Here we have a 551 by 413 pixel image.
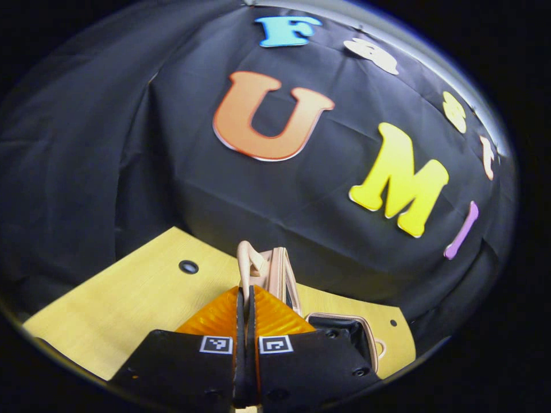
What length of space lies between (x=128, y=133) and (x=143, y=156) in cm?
9.8

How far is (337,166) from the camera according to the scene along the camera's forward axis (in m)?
0.44

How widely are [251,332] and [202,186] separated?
44.8 centimetres

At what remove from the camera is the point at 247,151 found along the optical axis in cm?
43.2

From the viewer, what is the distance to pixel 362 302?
530 millimetres

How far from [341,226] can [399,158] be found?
0.28 m

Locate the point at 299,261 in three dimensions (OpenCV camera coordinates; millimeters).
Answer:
(75, 183, 510)

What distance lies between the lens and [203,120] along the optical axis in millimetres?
406

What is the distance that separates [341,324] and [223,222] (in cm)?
45.1

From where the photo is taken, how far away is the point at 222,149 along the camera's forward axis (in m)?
0.43

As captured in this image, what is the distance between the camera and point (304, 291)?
0.50 metres

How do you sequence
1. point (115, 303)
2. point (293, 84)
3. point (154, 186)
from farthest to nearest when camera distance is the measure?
point (154, 186) > point (293, 84) > point (115, 303)

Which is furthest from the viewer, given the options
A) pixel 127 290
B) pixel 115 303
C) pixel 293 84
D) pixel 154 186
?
pixel 154 186

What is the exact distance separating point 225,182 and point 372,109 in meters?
0.48

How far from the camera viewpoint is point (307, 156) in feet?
1.43

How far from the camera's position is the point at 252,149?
1.414 ft

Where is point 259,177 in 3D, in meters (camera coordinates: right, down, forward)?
(-0.040, -0.083, 0.450)

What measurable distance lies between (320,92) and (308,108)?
7.6 cm

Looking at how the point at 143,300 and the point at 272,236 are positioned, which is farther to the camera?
the point at 272,236

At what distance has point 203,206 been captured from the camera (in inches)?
18.68

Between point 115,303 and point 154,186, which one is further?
point 154,186

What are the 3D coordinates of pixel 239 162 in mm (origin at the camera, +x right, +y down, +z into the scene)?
(-90, -126, 440)

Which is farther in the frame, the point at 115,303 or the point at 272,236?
the point at 272,236
